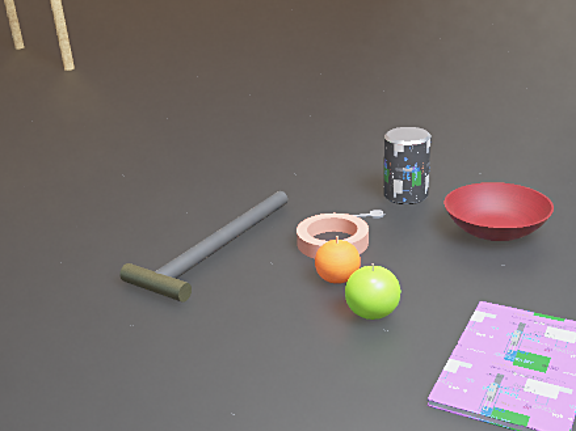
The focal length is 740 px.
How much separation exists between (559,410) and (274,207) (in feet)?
1.932

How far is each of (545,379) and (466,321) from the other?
0.141 metres

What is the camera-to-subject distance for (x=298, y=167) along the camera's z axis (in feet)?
4.577

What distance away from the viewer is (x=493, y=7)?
2.537 metres

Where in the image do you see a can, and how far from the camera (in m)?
[407,165], 1.191 m

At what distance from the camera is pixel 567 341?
2.809ft

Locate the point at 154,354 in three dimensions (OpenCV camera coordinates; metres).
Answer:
(-0.163, 0.169, 0.891)

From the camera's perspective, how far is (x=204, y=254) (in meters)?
1.079

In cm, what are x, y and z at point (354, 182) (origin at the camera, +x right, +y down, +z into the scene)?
(11.8, -5.7, 131.6)

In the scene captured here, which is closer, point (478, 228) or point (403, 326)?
point (403, 326)

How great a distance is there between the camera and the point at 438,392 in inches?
30.99

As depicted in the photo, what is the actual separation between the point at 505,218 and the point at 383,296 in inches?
13.81

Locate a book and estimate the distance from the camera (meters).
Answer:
(517, 371), 0.812 meters

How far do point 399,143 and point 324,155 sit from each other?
0.281 metres

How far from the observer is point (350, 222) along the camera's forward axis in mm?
1132

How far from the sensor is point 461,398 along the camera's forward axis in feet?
2.545

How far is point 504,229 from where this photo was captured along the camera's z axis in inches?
41.13

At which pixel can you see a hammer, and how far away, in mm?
(197, 254), 1070 mm
